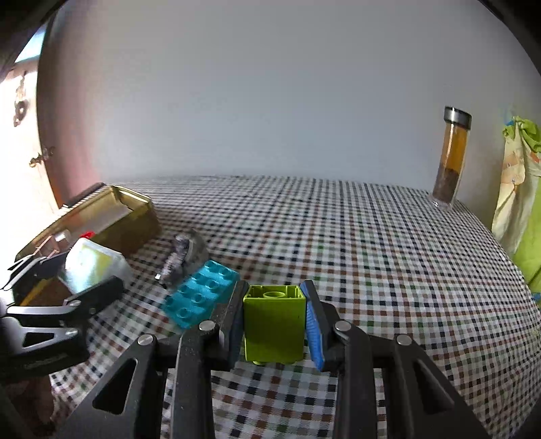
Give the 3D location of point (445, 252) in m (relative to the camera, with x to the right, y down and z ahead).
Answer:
(0.245, 0.029, 0.220)

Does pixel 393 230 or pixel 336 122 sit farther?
pixel 336 122

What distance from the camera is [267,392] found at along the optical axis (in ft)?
0.365

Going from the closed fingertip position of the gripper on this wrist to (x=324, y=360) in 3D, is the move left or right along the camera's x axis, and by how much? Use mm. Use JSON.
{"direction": "right", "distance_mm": 18}

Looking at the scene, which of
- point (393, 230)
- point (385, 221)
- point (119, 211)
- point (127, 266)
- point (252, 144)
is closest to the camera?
point (127, 266)

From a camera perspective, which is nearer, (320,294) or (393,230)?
(320,294)

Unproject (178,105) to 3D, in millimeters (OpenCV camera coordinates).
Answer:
(-221, -298, 384)

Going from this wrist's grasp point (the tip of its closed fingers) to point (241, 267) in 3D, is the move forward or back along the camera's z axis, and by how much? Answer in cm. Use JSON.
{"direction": "forward", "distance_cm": 8.6}

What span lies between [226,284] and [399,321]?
155 millimetres

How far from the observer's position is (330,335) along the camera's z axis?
0.241 ft

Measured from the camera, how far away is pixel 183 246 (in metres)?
0.201

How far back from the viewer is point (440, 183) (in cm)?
31.2

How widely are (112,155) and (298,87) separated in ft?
1.941

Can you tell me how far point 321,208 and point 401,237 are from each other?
13.3cm

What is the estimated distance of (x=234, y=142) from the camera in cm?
42.1

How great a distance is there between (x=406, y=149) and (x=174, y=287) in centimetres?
47.5

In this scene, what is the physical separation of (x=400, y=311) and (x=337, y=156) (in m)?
0.332

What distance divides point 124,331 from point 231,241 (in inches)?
6.48

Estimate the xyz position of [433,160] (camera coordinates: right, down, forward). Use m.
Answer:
(0.361, -0.162, 0.343)

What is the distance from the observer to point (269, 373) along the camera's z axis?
0.124 meters

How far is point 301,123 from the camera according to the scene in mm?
373

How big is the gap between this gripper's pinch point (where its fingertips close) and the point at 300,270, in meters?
0.086

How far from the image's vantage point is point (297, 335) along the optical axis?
9.8 cm

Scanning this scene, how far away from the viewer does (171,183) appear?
441 millimetres

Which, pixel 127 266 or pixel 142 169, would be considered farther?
pixel 142 169

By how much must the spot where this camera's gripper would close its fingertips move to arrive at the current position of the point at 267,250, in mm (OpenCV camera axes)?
(-7, -15, 109)

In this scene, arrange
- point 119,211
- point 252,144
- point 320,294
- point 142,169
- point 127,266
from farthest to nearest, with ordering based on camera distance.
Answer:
point 142,169 → point 252,144 → point 119,211 → point 320,294 → point 127,266
